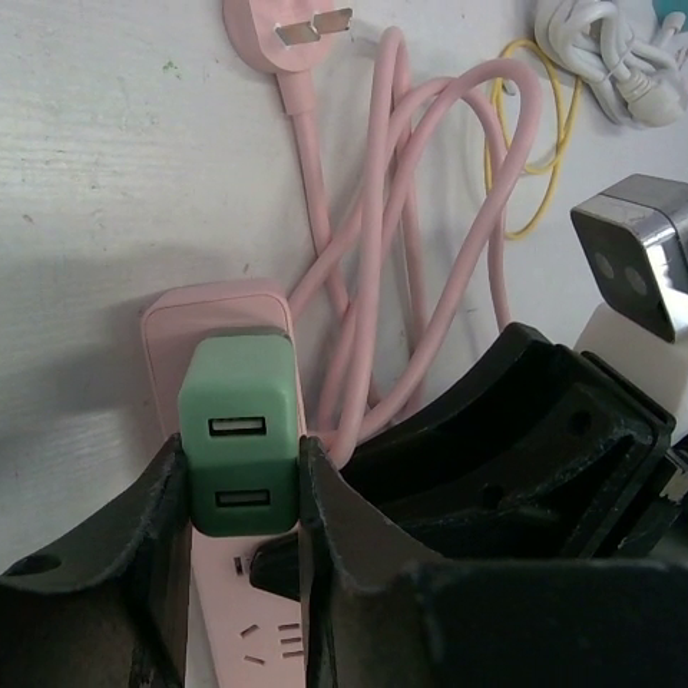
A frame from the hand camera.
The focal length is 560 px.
Q: With +z pointing forward from the camera, does the green plug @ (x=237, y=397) have the greater z coordinate compared with the pink power strip?
A: No.
Q: In the OpenGL convention, where the camera looks down the negative z axis, which object has the more negative z value, the green plug or the pink power strip?
A: The pink power strip.
